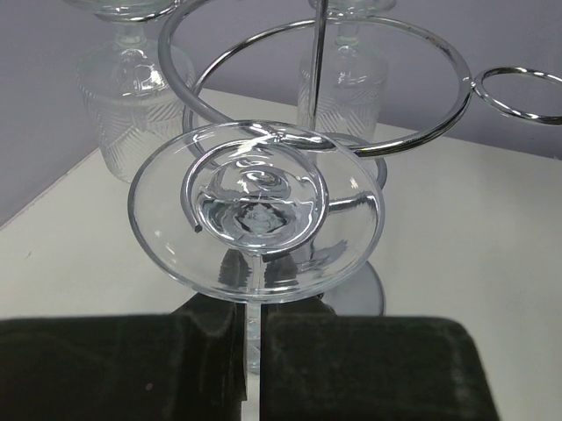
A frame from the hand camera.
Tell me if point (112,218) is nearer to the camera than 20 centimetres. No
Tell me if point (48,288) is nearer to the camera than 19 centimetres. No
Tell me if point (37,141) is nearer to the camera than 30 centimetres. No
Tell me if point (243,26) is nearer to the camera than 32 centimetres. No
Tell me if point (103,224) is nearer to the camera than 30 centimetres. No
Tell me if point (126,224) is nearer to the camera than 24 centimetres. No
